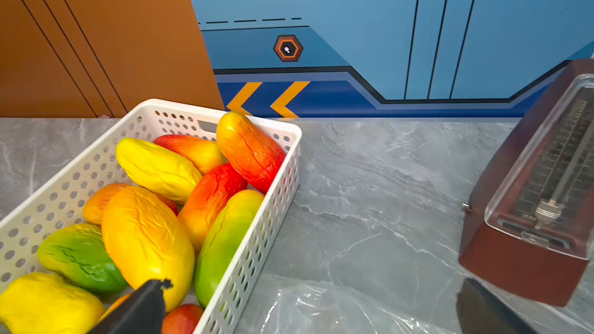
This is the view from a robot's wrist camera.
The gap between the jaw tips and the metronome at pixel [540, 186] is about 23.4 centimetres.
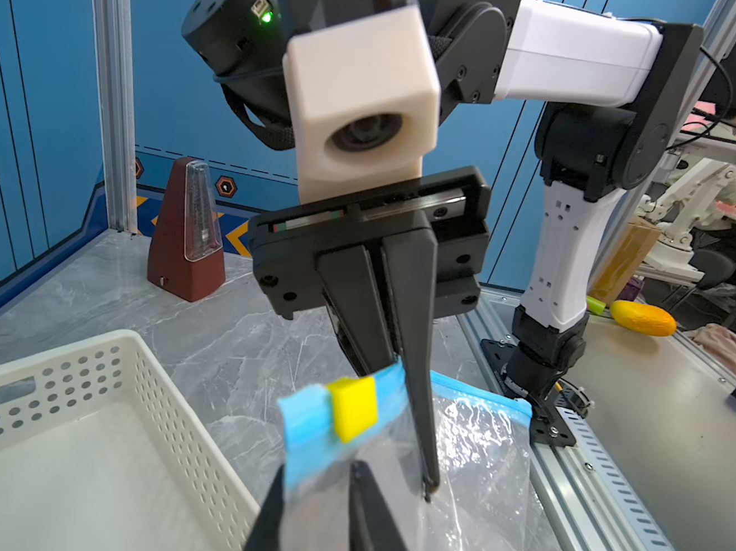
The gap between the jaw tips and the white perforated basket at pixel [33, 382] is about 38.5 centimetres.
